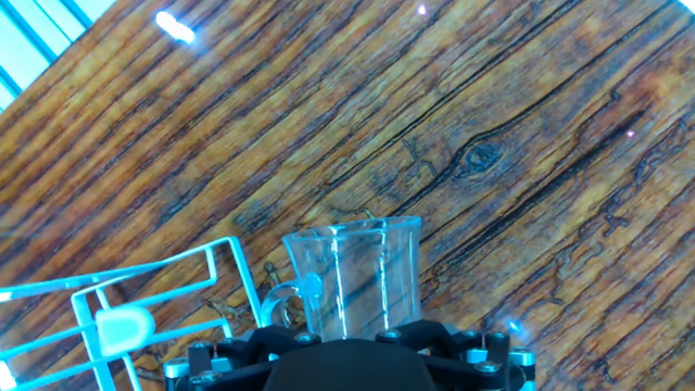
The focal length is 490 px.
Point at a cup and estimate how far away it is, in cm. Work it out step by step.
Position in the image: (355, 286)
Edge pixels: (285, 282), (417, 276)
Size in the image = √((417 - 285)² + (282 - 276)²) = 132 px
Real size ≈ 9.5 cm
Depth = focal length · real size / size in the image = 490 · 9.5 / 132 = 35.3 cm
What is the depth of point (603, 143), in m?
0.351
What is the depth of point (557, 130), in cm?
35.4
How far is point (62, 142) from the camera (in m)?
0.392
